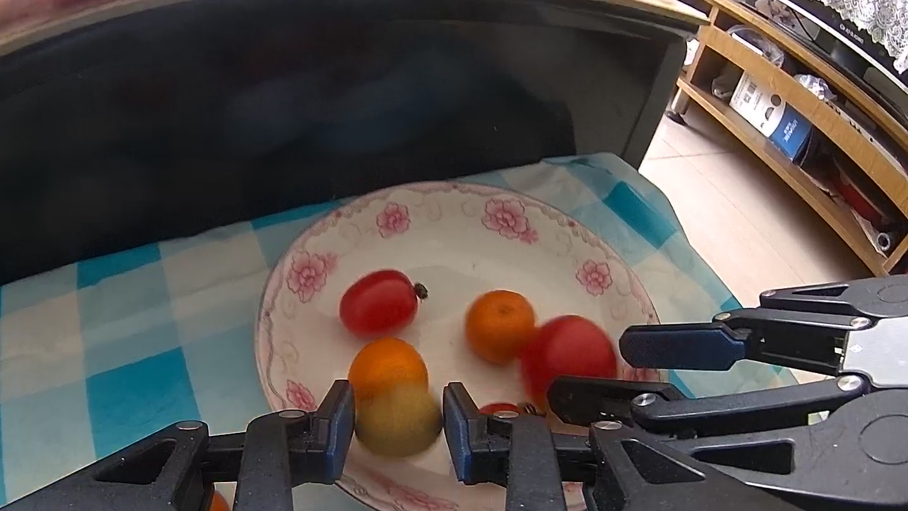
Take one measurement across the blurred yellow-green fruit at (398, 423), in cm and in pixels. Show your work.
Physical size ≈ 2.3 cm
Opposite edges: (384, 393), (413, 454)
Apparent size = √((413 − 384)² + (454 − 393)²) = 68 px
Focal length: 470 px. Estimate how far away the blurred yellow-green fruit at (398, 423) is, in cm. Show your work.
Depth = focal length × physical size / apparent size = 470 × 2.3 / 68 = 15.9 cm
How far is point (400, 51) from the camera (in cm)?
21.3
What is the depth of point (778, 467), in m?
0.07
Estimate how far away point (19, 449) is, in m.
0.15
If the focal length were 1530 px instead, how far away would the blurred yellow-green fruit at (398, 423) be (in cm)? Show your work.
Depth = focal length × physical size / apparent size = 1530 × 2.3 / 68 = 51.7 cm
